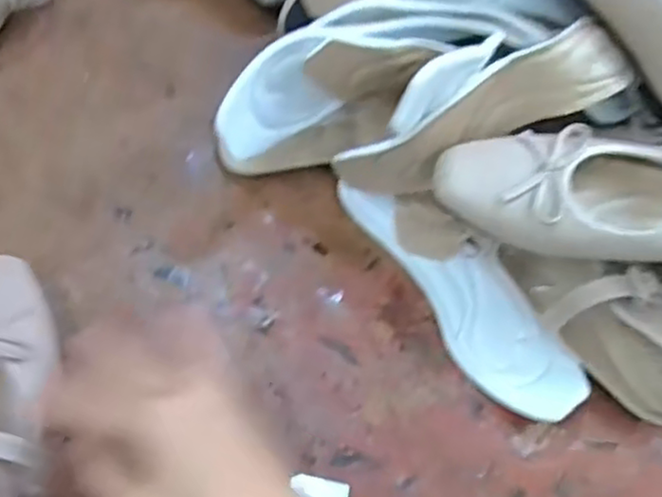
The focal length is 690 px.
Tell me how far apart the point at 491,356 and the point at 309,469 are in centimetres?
15.7

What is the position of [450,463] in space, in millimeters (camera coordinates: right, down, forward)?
(79, 149, 486)

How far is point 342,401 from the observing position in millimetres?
491

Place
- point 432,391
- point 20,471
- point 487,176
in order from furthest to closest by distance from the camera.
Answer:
point 432,391
point 487,176
point 20,471

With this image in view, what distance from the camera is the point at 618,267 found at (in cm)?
48.4

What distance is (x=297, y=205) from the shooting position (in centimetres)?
54.1

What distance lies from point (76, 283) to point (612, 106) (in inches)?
15.92

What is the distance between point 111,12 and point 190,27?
69 millimetres

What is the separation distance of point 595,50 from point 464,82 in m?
0.085

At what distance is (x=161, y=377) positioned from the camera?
0.327m

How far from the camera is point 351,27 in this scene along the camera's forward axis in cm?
46.9

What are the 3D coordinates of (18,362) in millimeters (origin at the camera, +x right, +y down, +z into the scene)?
(-196, 71, 400)

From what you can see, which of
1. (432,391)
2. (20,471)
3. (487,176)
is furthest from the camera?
(432,391)

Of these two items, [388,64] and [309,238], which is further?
[309,238]

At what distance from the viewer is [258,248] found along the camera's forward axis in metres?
0.524

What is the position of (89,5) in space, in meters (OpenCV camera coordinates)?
(-0.209, -0.209, 0.577)

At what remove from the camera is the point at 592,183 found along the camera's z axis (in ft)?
1.606

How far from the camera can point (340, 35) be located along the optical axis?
46.0 cm

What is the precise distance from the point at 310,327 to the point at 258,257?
0.220ft

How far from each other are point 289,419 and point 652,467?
0.253 m

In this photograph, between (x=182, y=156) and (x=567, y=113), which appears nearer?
(x=567, y=113)

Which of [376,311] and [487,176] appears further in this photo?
[376,311]

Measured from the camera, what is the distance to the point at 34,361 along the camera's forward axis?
40.8cm
